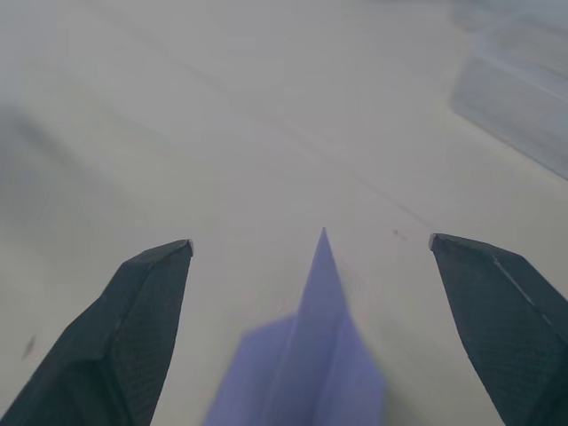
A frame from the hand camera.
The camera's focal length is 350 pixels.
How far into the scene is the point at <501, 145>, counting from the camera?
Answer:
12.4 inches.
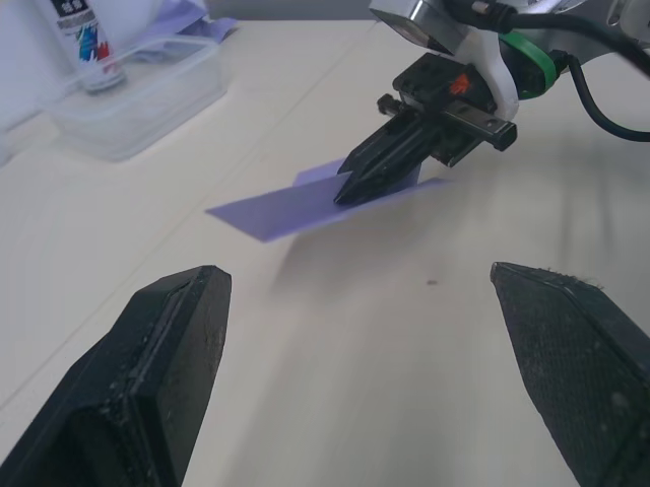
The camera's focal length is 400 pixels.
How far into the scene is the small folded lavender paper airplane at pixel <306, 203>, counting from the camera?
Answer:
9.2 inches.
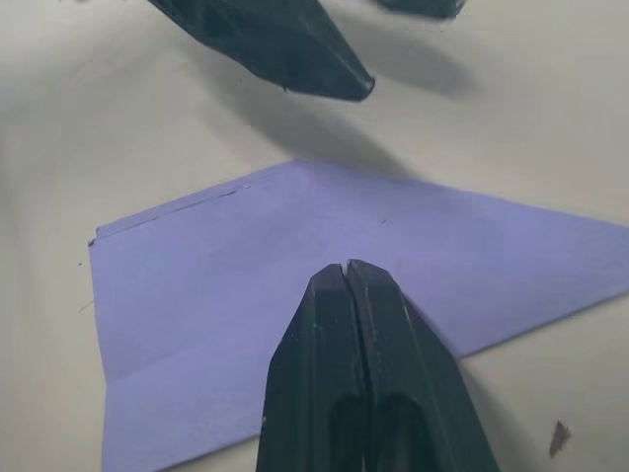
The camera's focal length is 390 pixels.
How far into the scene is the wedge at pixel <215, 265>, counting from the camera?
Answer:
4.3 inches.
